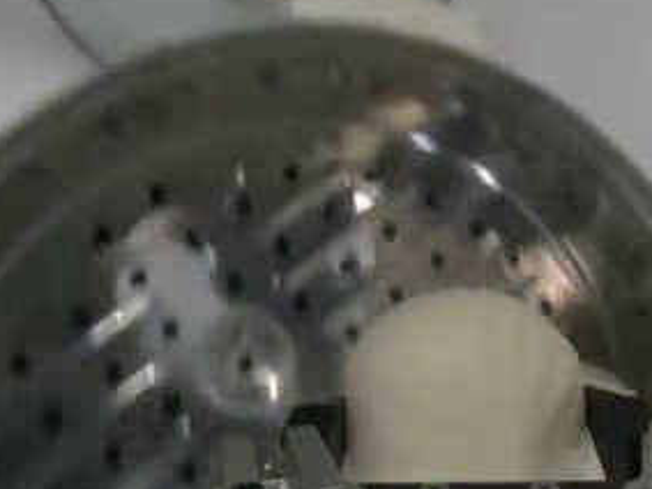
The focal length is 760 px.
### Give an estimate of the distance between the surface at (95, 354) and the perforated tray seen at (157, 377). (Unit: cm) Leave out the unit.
2.4

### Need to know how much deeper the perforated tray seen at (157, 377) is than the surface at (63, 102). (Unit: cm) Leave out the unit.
5.4

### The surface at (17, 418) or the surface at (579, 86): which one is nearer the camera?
surface at (17, 418)

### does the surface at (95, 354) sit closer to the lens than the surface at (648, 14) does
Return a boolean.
true

